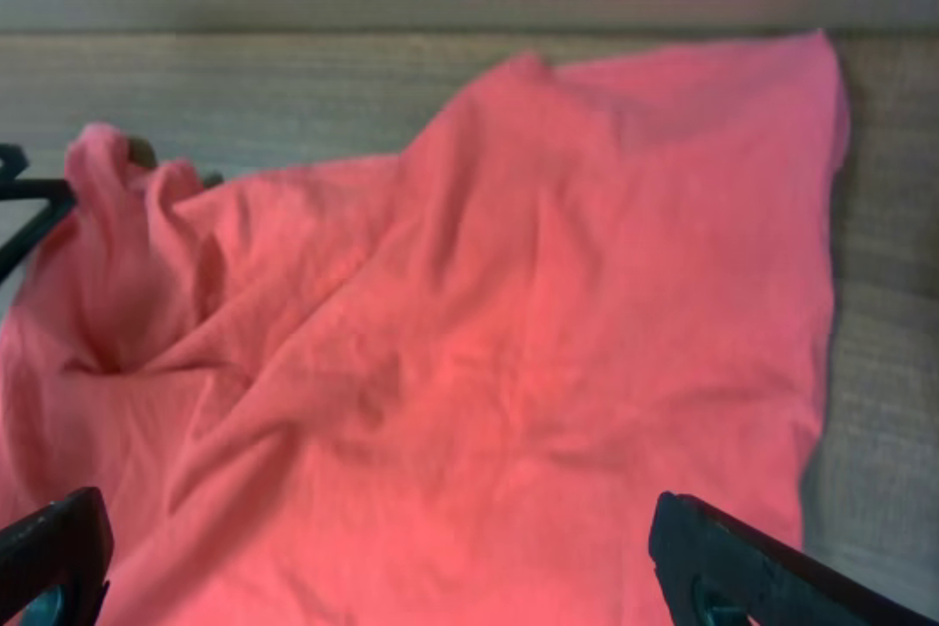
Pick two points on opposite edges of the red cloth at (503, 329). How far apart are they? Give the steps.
Physical span ≈ 42.1 cm
Edges: (1, 331), (829, 328)
Span in pixels = sqrt((829 - 1)^2 + (331 - 328)^2) = 828 px
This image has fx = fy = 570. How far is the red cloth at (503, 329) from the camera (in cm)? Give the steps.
Depth = focal length * physical span / span in pixels = 570 * 42.1 / 828 = 29.0 cm
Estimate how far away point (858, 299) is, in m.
0.221
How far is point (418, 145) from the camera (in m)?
0.306
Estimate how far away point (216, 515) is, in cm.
29.2
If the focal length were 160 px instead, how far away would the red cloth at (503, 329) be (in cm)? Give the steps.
Depth = focal length * physical span / span in pixels = 160 * 42.1 / 828 = 8.1 cm
